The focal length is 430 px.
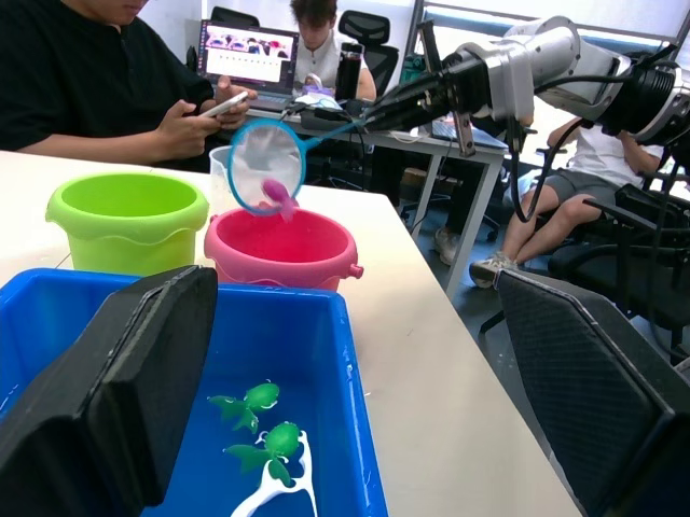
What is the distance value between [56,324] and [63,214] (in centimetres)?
9.1

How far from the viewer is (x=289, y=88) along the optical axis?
1298 millimetres

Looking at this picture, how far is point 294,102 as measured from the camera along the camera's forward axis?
3.946ft

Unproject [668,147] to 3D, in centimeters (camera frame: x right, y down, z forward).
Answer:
(29.4, -10.2, 37.0)

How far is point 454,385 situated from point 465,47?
0.277 m

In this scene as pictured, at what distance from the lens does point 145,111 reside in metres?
0.915

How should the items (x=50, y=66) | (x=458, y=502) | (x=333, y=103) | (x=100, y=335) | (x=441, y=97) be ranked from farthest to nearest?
(x=333, y=103) → (x=50, y=66) → (x=441, y=97) → (x=458, y=502) → (x=100, y=335)

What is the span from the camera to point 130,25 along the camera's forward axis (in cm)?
90.4

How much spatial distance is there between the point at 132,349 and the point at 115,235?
0.938 ft

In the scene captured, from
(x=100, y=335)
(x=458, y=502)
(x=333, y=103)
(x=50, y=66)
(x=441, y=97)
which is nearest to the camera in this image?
(x=100, y=335)

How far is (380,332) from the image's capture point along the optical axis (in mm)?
392

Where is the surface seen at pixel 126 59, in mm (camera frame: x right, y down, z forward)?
(-453, -426, 882)

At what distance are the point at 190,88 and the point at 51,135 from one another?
339mm

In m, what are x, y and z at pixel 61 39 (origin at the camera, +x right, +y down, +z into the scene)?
(-0.542, -0.432, 0.811)

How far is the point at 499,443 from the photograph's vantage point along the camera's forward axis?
0.962 feet

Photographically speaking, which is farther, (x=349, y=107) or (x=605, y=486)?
(x=349, y=107)

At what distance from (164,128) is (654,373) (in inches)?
35.84

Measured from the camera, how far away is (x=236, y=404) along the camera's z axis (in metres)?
0.256

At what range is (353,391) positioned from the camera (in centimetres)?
20.2

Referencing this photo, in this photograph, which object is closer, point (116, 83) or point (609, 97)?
point (609, 97)

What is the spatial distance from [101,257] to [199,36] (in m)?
1.186

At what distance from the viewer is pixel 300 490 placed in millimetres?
215
